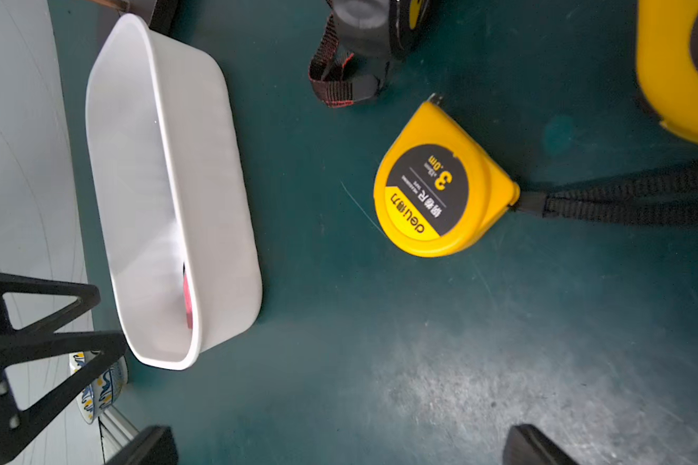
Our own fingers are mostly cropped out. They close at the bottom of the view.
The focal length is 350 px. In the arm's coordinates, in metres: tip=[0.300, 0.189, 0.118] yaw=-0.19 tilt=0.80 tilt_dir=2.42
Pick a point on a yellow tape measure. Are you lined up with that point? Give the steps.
Yellow tape measure: pixel (445, 191)
Where the gripper would land if it went straight down: (478, 343)
Gap right in the image ≈ -0.007 m
Gap up in the image ≈ 0.068 m
Image right, in the arm's axes = (cos(yaw), sin(yaw)) = (cos(-0.19), sin(-0.19)) = (0.982, -0.189)
Image up, in the arm's axes = (-sin(yaw), cos(yaw)) = (0.189, 0.982)
Move = gap right · image right + gap up · image up = -0.007 · (0.982, -0.189) + 0.068 · (0.189, 0.982) = (0.006, 0.068) m
New position = tip + move = (0.300, 0.189) + (0.006, 0.068) = (0.306, 0.257) m
Distance to move = √(0.006² + 0.068²) = 0.068 m
Lined up (within 0.02 m)? 0.068 ≥ 0.02, so no
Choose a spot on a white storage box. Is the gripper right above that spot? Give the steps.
White storage box: pixel (175, 202)
Where the gripper would land if it went straight down: (478, 343)
Gap right in the image ≈ -0.168 m
Gap up in the image ≈ 0.067 m
Image right, in the arm's axes = (cos(yaw), sin(yaw)) = (cos(-0.19), sin(-0.19)) = (0.982, -0.189)
Image up, in the arm's axes = (-sin(yaw), cos(yaw)) = (0.189, 0.982)
Move = gap right · image right + gap up · image up = -0.168 · (0.982, -0.189) + 0.067 · (0.189, 0.982) = (-0.152, 0.098) m
New position = tip + move = (0.300, 0.189) + (-0.152, 0.098) = (0.148, 0.287) m
Distance to move = √((-0.152)² + 0.098²) = 0.181 m
Lined up (within 0.02 m)? 0.181 ≥ 0.02, so no
